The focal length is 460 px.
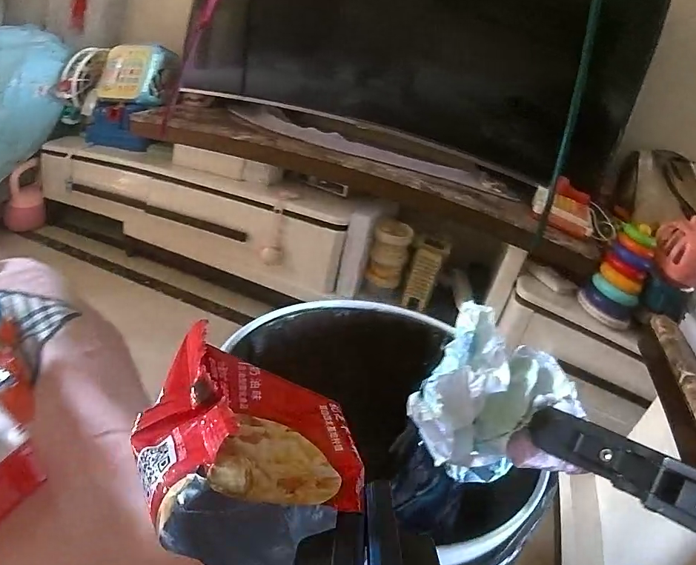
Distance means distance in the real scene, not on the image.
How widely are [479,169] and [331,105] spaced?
39.5 centimetres

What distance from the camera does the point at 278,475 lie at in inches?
3.66

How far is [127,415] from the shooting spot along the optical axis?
0.232 meters

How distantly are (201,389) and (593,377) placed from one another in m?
1.024

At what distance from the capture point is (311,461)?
0.321 feet

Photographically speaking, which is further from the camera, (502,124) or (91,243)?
(91,243)

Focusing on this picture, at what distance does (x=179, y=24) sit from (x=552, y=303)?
1.377 meters

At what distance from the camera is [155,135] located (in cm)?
108.2

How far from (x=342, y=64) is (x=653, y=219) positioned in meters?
0.827

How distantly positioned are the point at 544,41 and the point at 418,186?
0.468m

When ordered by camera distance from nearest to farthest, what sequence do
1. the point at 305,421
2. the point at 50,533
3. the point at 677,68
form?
1. the point at 305,421
2. the point at 50,533
3. the point at 677,68

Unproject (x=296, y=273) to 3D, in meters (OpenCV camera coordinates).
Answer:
(-0.110, -0.021, 1.012)

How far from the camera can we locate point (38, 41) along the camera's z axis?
1.133m

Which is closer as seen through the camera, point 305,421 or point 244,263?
point 305,421

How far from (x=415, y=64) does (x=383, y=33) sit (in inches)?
4.39

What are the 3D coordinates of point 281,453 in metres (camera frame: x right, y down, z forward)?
(-0.015, 0.037, 0.096)

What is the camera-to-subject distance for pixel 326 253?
967mm

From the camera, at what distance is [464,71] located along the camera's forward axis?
0.984 metres

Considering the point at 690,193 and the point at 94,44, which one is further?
the point at 94,44

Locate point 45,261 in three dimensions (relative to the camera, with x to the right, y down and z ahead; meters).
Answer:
(-0.872, -0.105, 1.150)

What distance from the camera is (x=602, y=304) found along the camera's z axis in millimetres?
875

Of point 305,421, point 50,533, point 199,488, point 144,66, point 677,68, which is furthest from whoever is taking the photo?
point 144,66

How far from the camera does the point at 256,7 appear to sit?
1.094 meters
